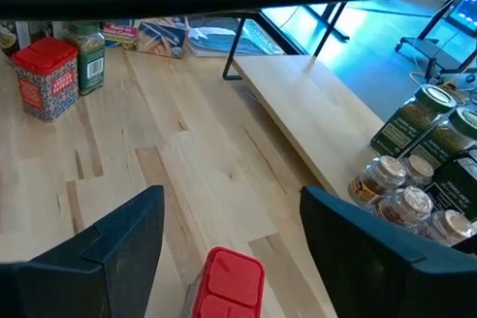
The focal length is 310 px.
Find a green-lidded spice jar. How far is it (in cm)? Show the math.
Location: (419, 113)
Opposite edges: (398, 109), (423, 134)
Size in the image = √((423 − 398)² + (134 − 109)²) = 35 px
Real size ≈ 4.3 cm
Distance = focal length × real size / size in the image = 310 × 4.3 / 35 = 38.1 cm
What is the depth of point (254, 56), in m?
0.56
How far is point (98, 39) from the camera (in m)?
0.41
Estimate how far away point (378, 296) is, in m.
0.07
